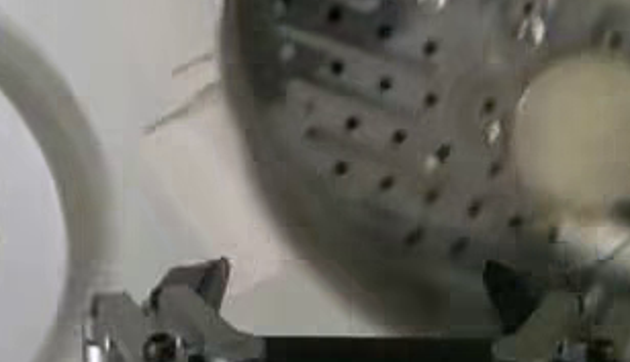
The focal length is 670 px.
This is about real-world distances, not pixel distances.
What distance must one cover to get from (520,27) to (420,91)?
57mm

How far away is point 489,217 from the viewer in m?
0.35

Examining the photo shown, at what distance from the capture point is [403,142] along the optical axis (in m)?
0.33

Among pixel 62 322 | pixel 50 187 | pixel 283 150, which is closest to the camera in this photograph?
pixel 283 150

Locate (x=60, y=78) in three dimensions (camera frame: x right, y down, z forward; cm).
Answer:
(-16.8, -6.8, 43.9)

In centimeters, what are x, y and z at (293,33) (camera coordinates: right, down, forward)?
(-1.0, -6.8, 30.4)

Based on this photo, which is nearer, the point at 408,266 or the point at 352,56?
the point at 352,56

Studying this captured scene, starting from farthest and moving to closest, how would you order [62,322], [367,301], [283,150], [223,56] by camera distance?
[62,322] → [283,150] → [367,301] → [223,56]

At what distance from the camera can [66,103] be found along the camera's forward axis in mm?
445

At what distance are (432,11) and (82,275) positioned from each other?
0.32 meters

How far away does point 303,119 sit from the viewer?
0.32m

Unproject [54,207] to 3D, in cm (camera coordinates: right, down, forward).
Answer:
(-17.0, 1.7, 44.3)

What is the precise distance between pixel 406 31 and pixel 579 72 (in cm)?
8.3

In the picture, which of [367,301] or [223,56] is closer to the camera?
[223,56]

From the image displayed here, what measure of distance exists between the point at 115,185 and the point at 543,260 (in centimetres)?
28.5

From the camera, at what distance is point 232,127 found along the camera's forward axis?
0.26 metres

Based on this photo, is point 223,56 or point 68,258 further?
point 68,258

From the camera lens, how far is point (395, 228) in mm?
342

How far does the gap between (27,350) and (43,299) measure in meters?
0.04

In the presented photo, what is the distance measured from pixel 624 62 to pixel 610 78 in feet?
0.06

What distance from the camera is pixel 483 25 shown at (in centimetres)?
31.3

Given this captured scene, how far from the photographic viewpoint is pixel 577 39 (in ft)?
1.05

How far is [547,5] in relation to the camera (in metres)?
0.31
